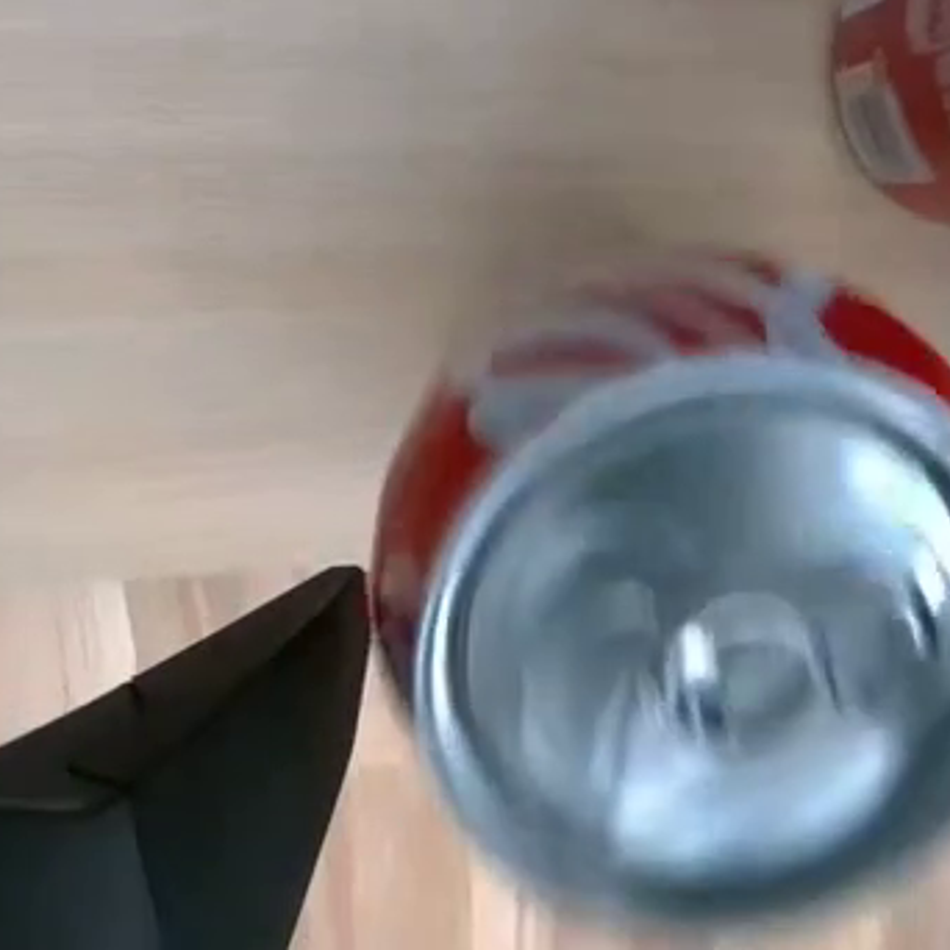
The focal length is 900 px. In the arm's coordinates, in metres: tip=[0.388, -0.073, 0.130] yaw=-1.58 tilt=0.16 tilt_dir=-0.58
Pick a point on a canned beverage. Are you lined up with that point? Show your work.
Canned beverage: at (706, 604)
Spot straight below the gripper: (683, 603)
Offset right in the image ≈ -0.003 m
Offset up in the image ≈ 0.011 m
Image right, in the arm's axes = (cos(yaw), sin(yaw)) = (cos(-1.58), sin(-1.58)) = (-0.009, -1.000)
Image up, in the arm's axes = (-sin(yaw), cos(yaw)) = (1.000, -0.009)
Move = offset right × image right + offset up × image up = -0.003 × (-0.009, -1.000) + 0.011 × (1.000, -0.009) = (0.011, 0.003) m
New position = tip + move = (0.388, -0.073) + (0.011, 0.003) = (0.399, -0.070) m
Length of the move = √(0.011² + 0.003²) = 0.011 m
Lined up (within 0.02 m)? 0.011 < 0.02, so yes
